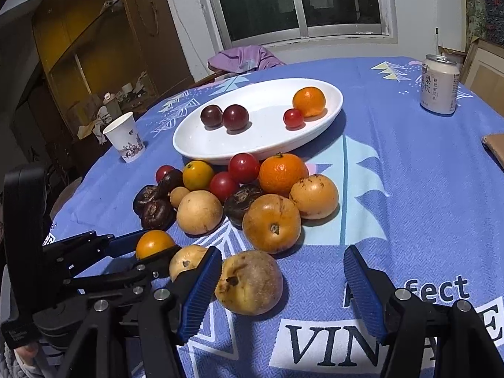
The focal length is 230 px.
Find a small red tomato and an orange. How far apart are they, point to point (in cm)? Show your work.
Small red tomato: at (244, 167), depth ≈ 20.6 cm
Orange: at (281, 171), depth ≈ 19.3 cm
Offset in the image plane ≈ 3.4 cm
Depth offset = 20.6 - 19.3 = 1.3 cm
Straight-line distance = sqrt(offset in the image plane^2 + depth offset^2) = sqrt(3.4^2 + 1.3^2) = 3.6 cm
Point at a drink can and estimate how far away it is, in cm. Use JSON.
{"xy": [440, 85], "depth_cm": 24.7}
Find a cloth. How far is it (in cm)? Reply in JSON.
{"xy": [429, 208], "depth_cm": 16.9}
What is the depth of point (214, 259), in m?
0.107
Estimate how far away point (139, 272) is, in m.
0.126
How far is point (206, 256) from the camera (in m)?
0.105
